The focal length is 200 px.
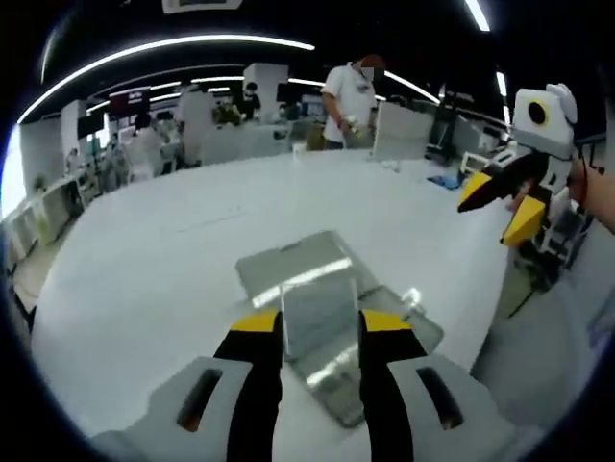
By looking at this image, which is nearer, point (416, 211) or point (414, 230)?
point (414, 230)

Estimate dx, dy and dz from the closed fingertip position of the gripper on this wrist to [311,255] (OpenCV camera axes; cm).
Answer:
(-0.3, -0.6, 16.5)

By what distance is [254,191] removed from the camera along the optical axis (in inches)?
25.71

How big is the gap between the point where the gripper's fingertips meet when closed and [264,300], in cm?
12.5

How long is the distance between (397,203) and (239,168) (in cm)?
70.9

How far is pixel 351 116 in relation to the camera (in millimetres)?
1304

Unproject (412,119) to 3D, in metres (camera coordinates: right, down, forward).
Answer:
(0.684, -0.735, 1.194)

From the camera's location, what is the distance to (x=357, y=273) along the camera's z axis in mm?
279

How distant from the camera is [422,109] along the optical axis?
4.118 m

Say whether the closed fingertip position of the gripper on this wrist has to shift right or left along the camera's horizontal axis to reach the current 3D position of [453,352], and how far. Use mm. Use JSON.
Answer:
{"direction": "right", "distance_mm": 200}

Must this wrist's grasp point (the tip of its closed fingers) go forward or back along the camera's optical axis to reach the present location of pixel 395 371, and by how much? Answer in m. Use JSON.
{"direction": "back", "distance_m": 0.073}

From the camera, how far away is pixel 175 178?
0.781 metres

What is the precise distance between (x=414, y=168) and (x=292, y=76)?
4973mm

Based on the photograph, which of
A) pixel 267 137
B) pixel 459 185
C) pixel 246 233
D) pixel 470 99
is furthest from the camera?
pixel 470 99

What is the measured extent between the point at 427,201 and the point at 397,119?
2.347ft

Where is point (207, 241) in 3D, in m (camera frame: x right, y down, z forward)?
(-0.238, 0.037, 0.401)

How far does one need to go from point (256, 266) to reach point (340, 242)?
0.136 meters

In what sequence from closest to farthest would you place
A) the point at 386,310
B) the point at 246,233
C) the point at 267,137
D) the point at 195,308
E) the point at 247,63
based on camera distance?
the point at 386,310
the point at 195,308
the point at 246,233
the point at 267,137
the point at 247,63

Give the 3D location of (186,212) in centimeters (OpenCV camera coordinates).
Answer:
(-37.0, -3.4, 50.2)

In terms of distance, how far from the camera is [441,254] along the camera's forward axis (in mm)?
402

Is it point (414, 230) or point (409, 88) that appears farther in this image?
point (409, 88)

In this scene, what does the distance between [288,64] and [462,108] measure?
4.655 m

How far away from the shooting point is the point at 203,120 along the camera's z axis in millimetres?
1717

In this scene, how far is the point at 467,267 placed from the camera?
1.187 feet

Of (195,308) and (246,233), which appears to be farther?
(246,233)

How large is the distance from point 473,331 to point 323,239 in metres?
0.302

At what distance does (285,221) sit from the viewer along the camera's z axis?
49.1 centimetres
